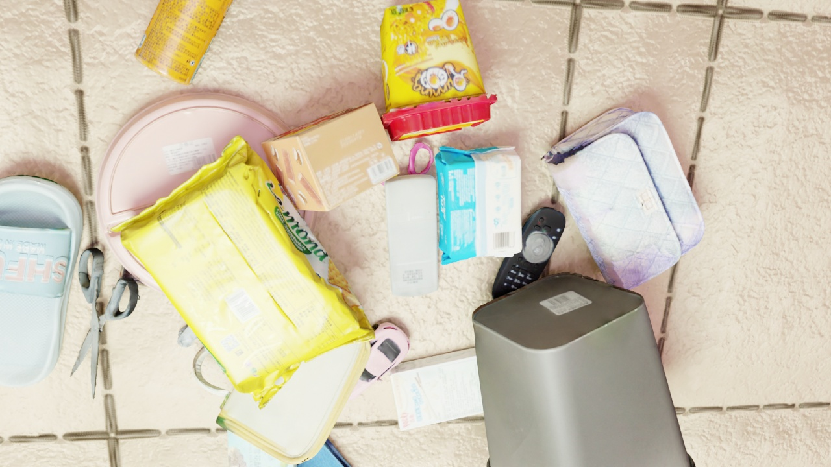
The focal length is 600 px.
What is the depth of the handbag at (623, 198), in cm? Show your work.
Opposite edges: (591, 120), (668, 269)
Real span across the view ≈ 19.8 cm
Apparent span = √((668 - 591)² + (269 - 120)²) = 168 px
Distance from the camera = focal length × real span / apparent span = 600 × 19.8 / 168 = 70.7 cm
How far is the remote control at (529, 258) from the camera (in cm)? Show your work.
Opposite edges: (547, 206), (494, 298)
Real span across the view ≈ 13.0 cm
Apparent span = √((547 - 494)² + (298 - 206)²) = 106 px
Distance from the camera = focal length × real span / apparent span = 600 × 13.0 / 106 = 73.6 cm
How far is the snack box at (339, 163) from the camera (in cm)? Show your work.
Opposite edges: (281, 183), (389, 135)
Real span across the view ≈ 12.1 cm
Apparent span = √((389 - 281)² + (183 - 135)²) = 118 px
Distance from the camera = focal length × real span / apparent span = 600 × 12.1 / 118 = 61.5 cm
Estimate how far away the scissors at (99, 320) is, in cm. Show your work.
Opposite edges: (101, 251), (92, 397)
Real span across the view ≈ 16.2 cm
Apparent span = √((101 - 92)² + (397 - 251)²) = 146 px
Distance from the camera = focal length × real span / apparent span = 600 × 16.2 / 146 = 66.6 cm
